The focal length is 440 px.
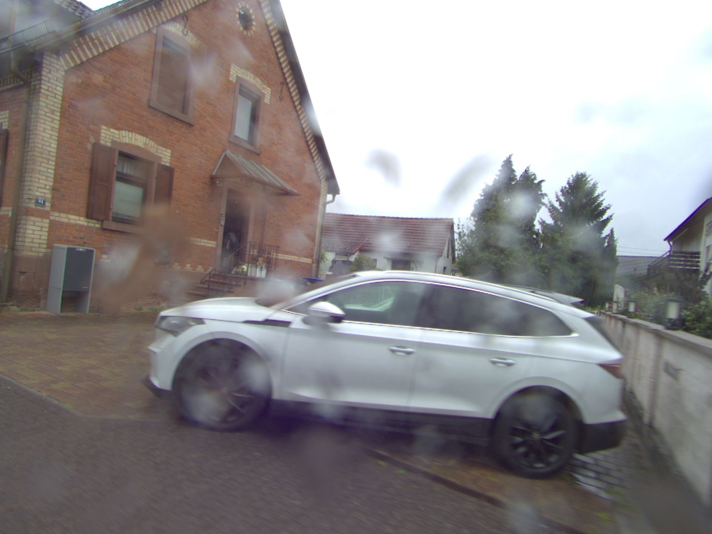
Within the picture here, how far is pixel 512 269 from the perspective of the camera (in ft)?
86.1

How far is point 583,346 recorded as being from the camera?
4080 millimetres

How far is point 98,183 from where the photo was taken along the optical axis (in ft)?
30.3

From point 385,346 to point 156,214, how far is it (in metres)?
8.57

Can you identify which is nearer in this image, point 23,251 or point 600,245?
point 23,251

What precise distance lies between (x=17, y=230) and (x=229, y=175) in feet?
18.1

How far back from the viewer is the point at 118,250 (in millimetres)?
9762

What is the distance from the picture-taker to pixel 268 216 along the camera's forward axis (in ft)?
46.7

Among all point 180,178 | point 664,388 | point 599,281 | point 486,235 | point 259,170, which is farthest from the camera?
point 599,281

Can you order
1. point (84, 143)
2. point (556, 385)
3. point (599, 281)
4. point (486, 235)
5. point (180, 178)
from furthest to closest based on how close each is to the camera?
1. point (599, 281)
2. point (486, 235)
3. point (180, 178)
4. point (84, 143)
5. point (556, 385)

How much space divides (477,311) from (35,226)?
8.41 meters

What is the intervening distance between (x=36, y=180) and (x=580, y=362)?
30.8ft

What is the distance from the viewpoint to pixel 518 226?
85.5 ft

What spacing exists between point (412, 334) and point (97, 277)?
26.9 feet

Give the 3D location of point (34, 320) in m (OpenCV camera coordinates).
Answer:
(-5.85, 0.94, 7.81)

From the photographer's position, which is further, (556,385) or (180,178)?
(180,178)

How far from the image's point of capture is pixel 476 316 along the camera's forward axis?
394 cm

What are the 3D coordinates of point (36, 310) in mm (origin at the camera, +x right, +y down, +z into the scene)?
(-6191, 817, 8321)

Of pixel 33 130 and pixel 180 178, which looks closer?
pixel 33 130

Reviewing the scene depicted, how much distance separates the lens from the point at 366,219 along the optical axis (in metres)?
35.9

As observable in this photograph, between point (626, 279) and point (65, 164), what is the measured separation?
52977 mm

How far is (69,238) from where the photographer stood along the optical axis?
882cm

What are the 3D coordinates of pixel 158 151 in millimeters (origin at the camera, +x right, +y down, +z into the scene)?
(-4733, -2646, 10465)
